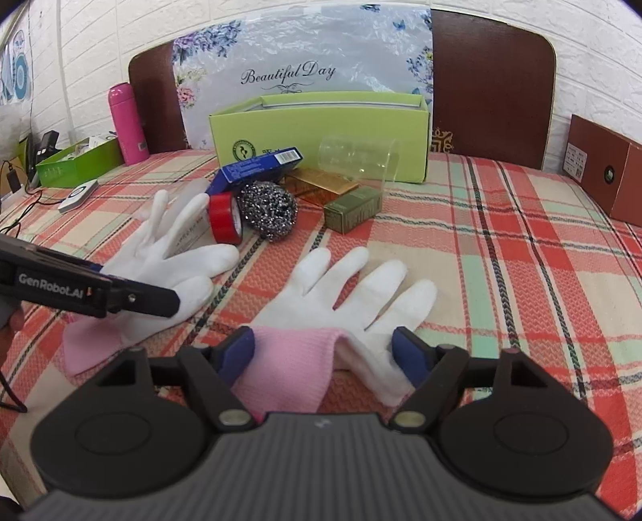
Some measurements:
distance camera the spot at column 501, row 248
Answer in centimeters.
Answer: Maybe 23.6 centimeters.
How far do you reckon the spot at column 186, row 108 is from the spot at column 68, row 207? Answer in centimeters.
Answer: Somewhere around 30.6 centimeters.
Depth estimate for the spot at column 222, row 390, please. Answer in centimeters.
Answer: It's 6.6 centimeters away.
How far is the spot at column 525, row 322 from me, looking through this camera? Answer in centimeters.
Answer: That's 17.1 centimeters.
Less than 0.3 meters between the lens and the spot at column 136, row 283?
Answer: yes
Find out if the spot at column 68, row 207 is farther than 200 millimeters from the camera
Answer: yes
